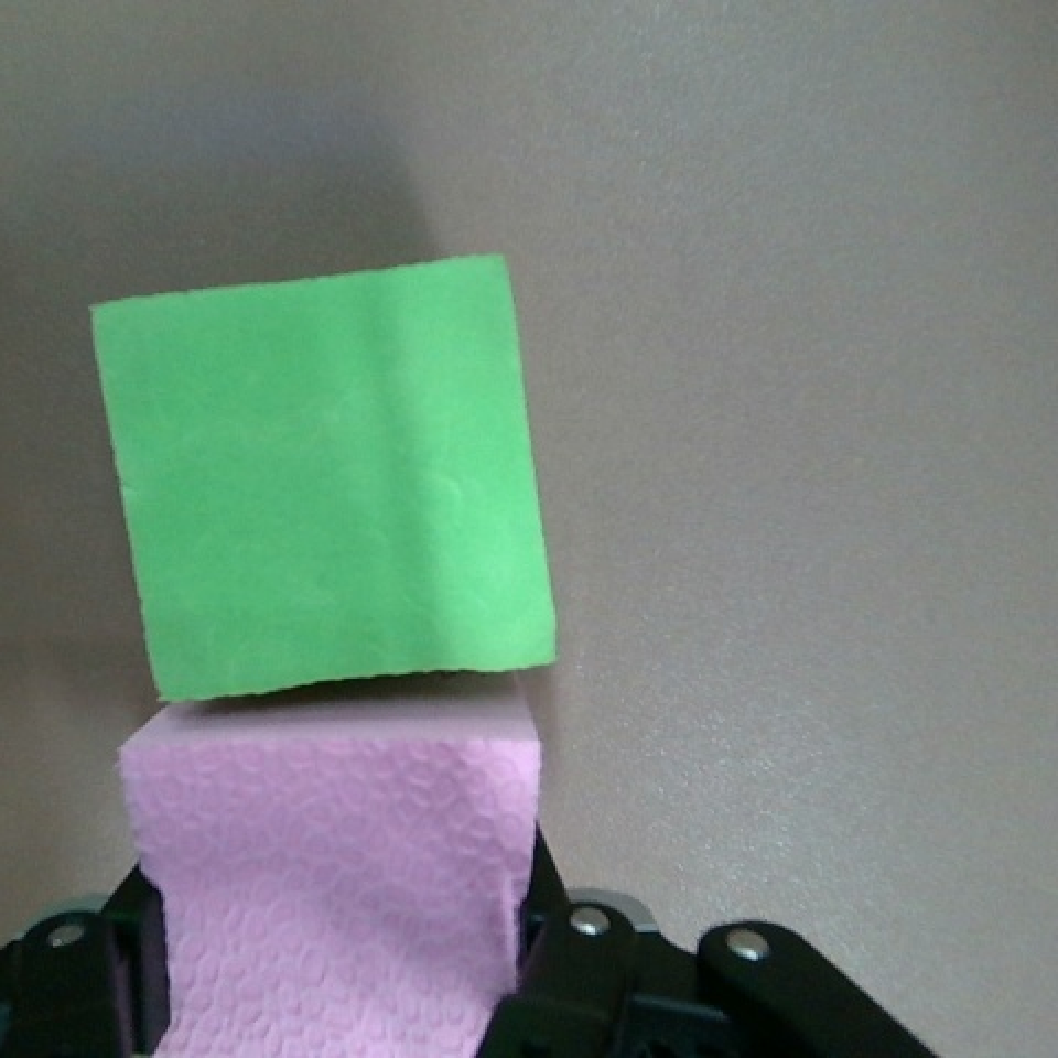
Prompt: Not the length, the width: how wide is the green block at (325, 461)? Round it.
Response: Approximately 6 centimeters

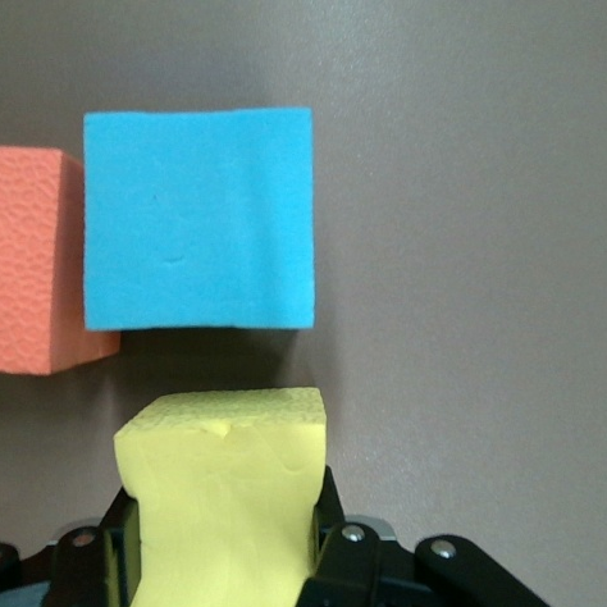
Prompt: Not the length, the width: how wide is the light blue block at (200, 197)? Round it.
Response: Approximately 6 centimeters

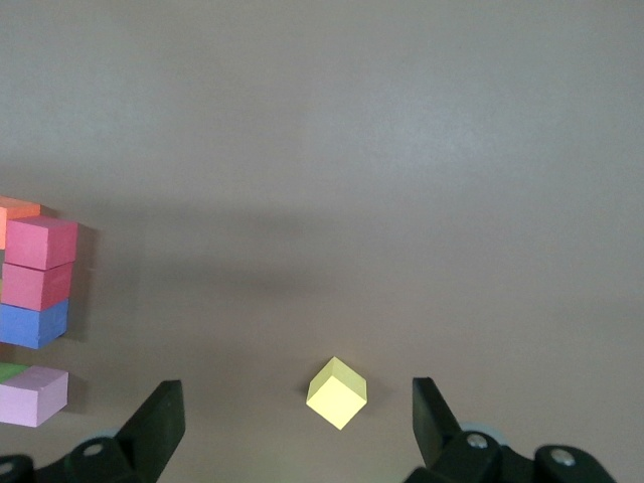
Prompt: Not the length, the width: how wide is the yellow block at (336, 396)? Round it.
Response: Approximately 8 centimeters

